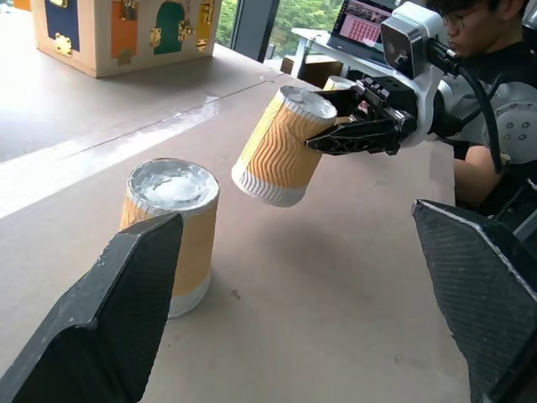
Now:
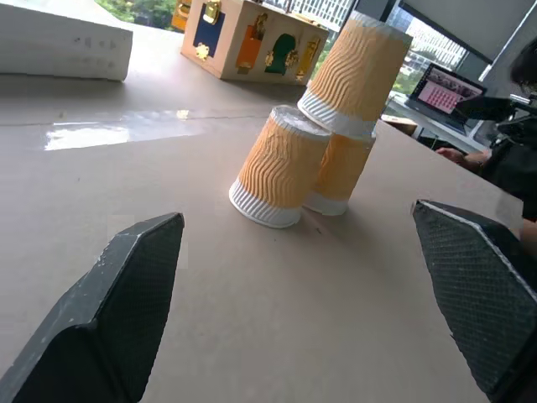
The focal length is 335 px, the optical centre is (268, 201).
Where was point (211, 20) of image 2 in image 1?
[61, 2]
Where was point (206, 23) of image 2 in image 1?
[56, 7]
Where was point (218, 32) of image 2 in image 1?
[75, 18]
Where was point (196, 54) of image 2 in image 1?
[57, 48]
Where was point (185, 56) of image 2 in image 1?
[44, 52]
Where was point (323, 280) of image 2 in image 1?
[246, 383]
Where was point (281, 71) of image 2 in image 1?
[176, 48]
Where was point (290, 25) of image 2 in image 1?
out of view
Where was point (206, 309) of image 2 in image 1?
out of view
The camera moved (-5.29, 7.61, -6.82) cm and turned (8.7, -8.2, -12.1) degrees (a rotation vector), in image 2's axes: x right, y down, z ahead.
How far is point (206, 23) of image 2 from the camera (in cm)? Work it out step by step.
Same point in image 1: (56, 7)
Lens distortion: small
Corrected for the turn = (56, 7) rotated by (-8.7, 8.2, 12.1) degrees = (163, 50)
Parallax in x = 163 - 206 = -43 px
Pixels from centre = 163 - 268 = -105 px
Depth = (focal length · move right - pixels from centre · move ahead) / parallax = (335 · (-5.29) - (-105) · (-6.82)) / (-43) = (-1772.15 - 716.1) / (-43) = -2488.25 / (-43) = 57.9 cm
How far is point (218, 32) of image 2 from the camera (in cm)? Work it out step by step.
Same point in image 1: (75, 18)
Lens distortion: small
Corrected for the turn = (75, 18) rotated by (-8.7, 8.2, 12.1) degrees = (176, 61)
Parallax in x = 176 - 218 = -42 px
Pixels from centre = 176 - 268 = -92 px
Depth = (focal length · move right - pixels from centre · move ahead) / parallax = (335 · (-5.29) - (-92) · (-6.82)) / (-42) = (-1772.15 - 627.44) / (-42) = -2399.59 / (-42) = 57.1 cm
